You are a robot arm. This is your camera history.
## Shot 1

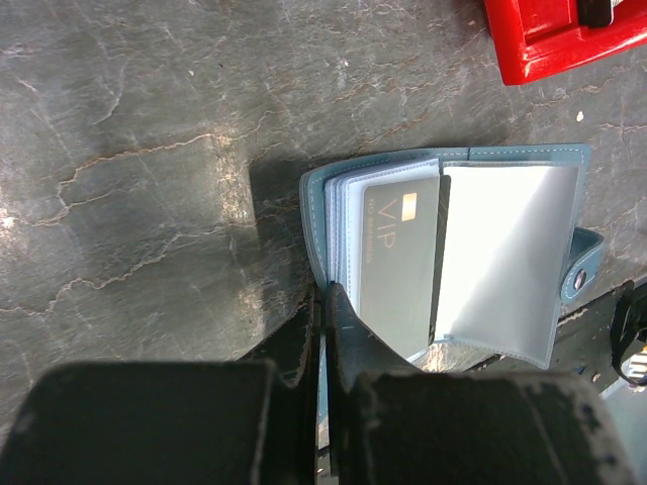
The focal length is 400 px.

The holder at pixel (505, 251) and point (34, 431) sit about 18.9 cm from each other.
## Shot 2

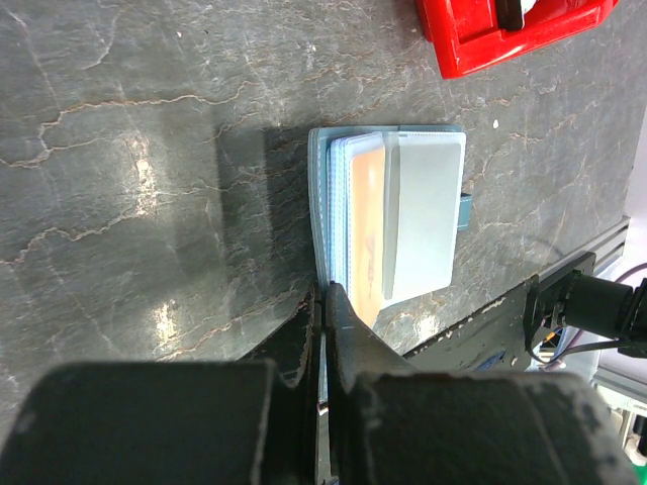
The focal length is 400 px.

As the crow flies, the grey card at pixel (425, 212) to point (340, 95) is 7.9 cm.
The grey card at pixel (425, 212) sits 21.9 cm from the camera.
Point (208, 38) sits 13.7 cm from the camera.
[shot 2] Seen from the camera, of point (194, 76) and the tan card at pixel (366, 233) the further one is the tan card at pixel (366, 233).
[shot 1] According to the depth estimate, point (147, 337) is 14.0 cm from the camera.
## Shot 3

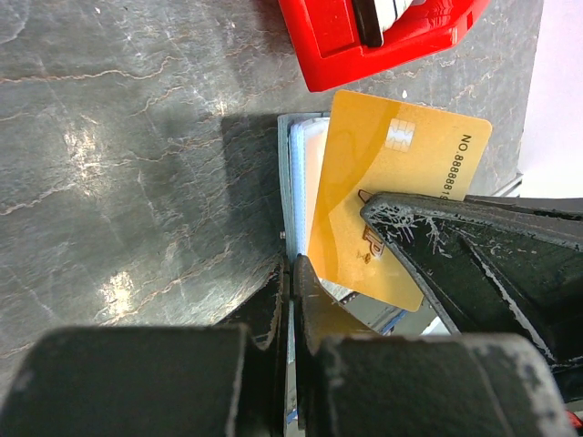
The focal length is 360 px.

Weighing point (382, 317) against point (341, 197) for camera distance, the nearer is point (341, 197).
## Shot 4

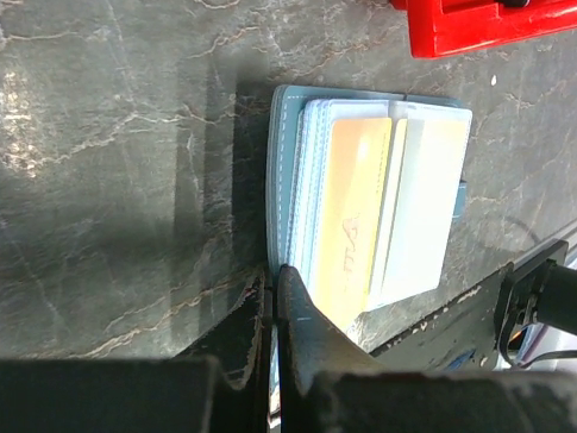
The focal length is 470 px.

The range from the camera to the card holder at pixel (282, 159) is 14.8 cm.
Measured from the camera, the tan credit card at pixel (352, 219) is 18.0 cm away.
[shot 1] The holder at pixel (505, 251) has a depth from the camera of 18.6 cm.
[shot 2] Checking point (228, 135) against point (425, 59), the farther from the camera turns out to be point (425, 59).
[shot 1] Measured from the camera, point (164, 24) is 11.6 cm away.
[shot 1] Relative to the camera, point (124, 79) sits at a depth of 11.5 cm.
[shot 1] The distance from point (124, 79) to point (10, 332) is 8.3 cm.
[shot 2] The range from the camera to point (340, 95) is 18.2 cm.
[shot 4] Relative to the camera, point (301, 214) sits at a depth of 15.5 cm.
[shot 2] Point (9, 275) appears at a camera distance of 11.4 cm.
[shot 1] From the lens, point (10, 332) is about 11.8 cm away.
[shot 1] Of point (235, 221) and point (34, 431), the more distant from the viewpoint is point (235, 221).
